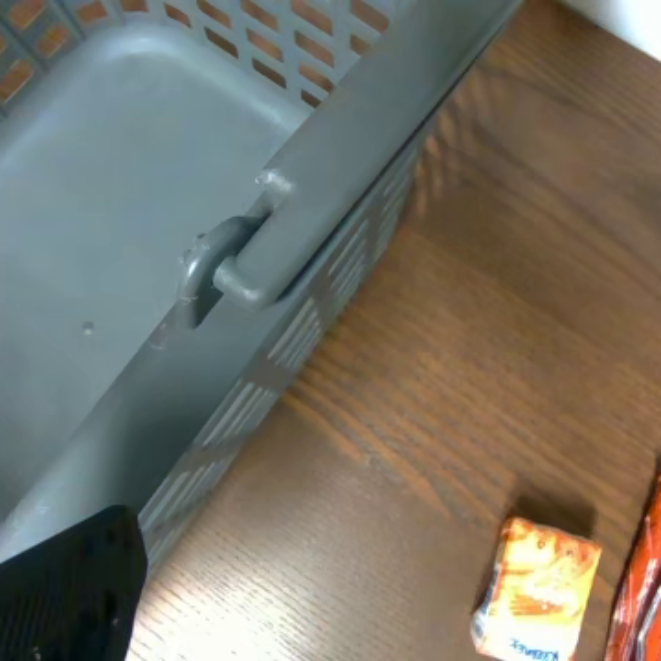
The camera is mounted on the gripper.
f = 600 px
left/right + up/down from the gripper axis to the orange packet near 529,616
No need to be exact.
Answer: Aligning the claw with the orange packet near 529,616 in the gripper frame takes 6 centimetres right and 21 centimetres down.
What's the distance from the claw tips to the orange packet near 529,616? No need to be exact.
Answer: About 26 centimetres from the orange packet near 529,616.
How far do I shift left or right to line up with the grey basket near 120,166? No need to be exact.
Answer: Roughly 17 centimetres left for the grey basket near 120,166.
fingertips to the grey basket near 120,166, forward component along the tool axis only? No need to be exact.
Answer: The grey basket near 120,166: 28 centimetres.
